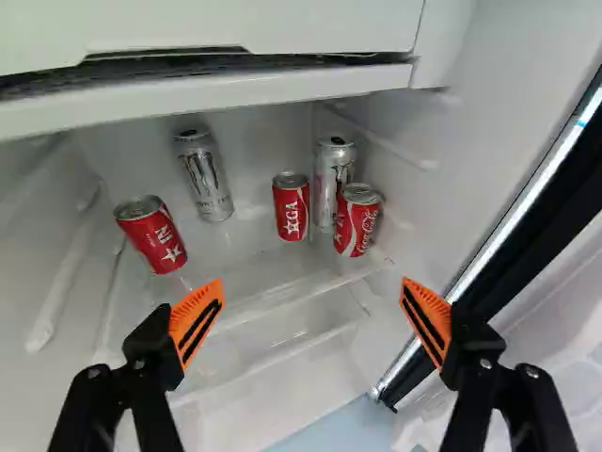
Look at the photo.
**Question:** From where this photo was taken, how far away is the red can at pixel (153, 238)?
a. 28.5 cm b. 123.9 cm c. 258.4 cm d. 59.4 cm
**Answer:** a

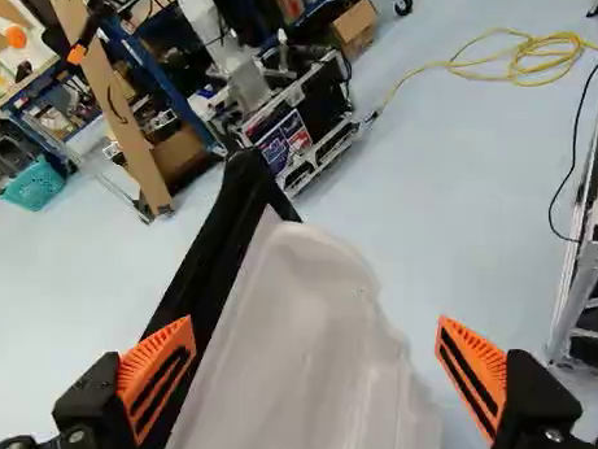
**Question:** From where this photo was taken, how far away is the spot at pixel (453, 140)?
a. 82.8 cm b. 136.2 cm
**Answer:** b

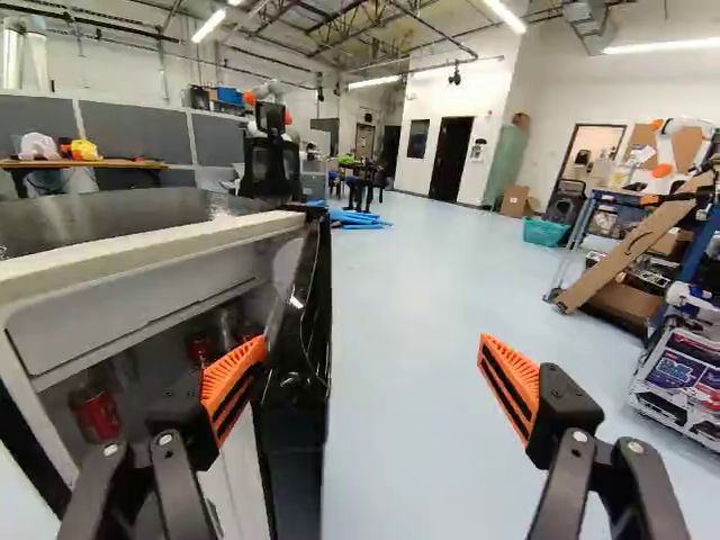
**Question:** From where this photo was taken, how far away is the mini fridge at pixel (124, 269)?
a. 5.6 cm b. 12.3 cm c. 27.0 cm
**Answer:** c

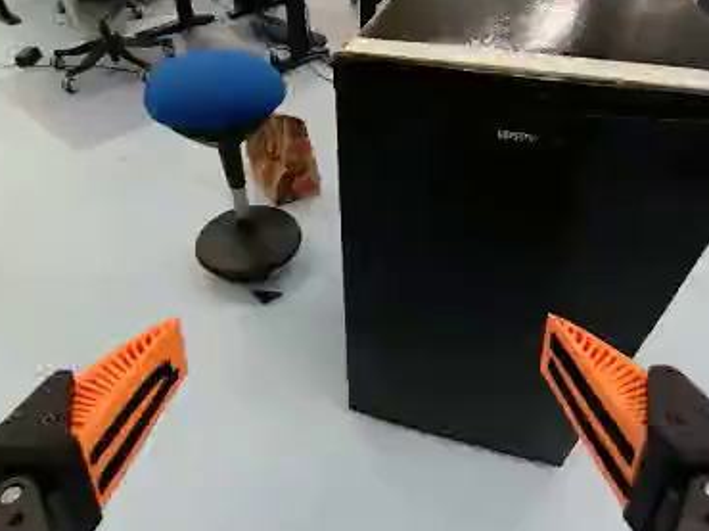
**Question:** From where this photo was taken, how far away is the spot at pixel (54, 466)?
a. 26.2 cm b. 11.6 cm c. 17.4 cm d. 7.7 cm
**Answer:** b

